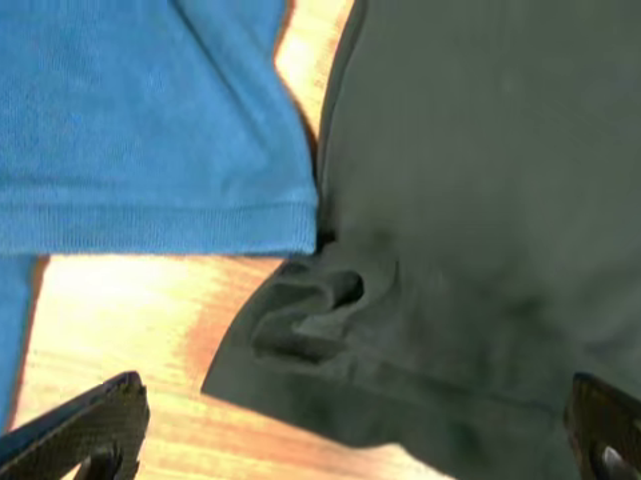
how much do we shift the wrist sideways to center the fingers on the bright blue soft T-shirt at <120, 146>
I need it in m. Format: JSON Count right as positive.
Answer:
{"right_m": -0.092}
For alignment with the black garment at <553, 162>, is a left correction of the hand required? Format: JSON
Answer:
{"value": false}
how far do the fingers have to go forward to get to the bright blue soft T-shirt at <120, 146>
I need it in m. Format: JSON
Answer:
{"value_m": 0.096}
